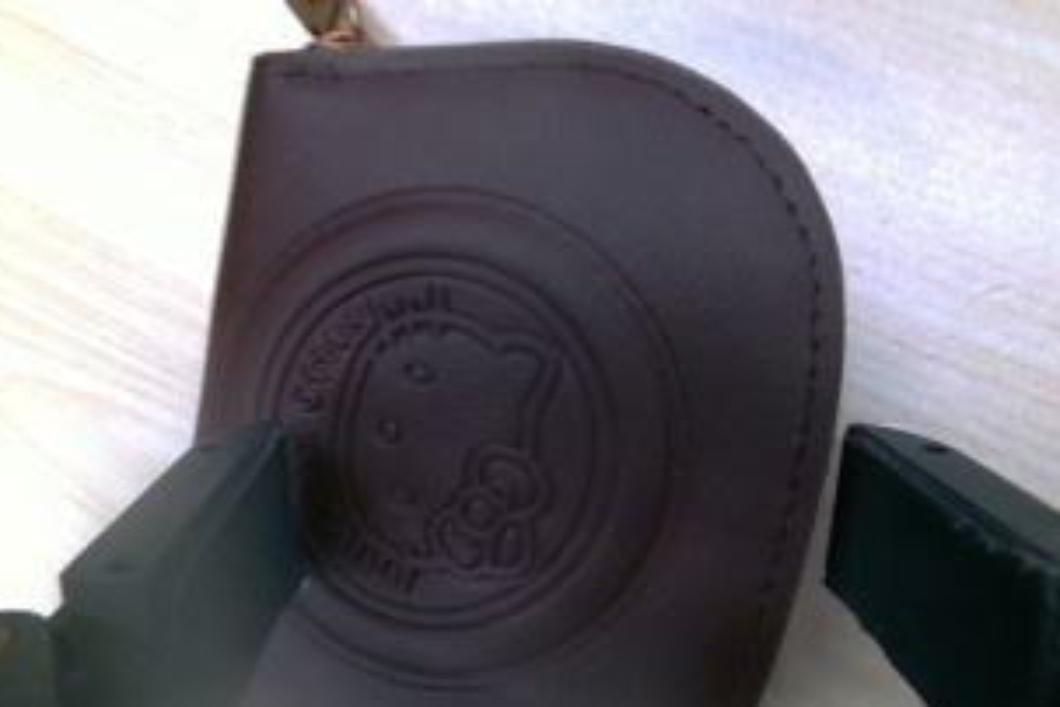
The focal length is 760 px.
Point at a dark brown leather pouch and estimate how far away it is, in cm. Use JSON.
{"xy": [526, 327], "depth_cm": 9.3}
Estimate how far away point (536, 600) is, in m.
0.094
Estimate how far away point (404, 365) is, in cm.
9.7
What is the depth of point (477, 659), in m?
0.097
